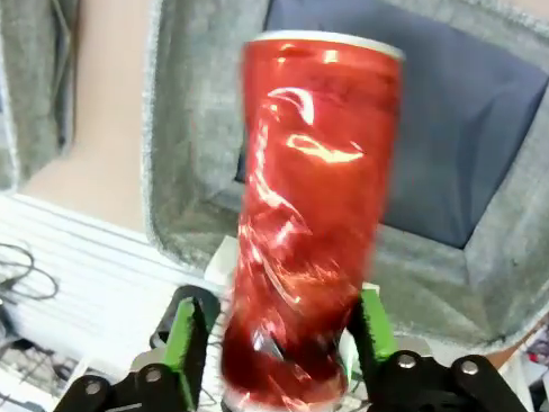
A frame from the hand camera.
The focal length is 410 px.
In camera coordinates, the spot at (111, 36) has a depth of 11.4 in.
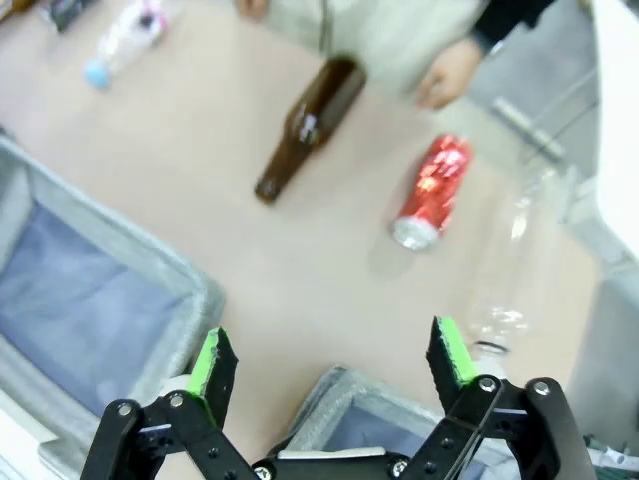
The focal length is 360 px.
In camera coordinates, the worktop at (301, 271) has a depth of 14.7 in.
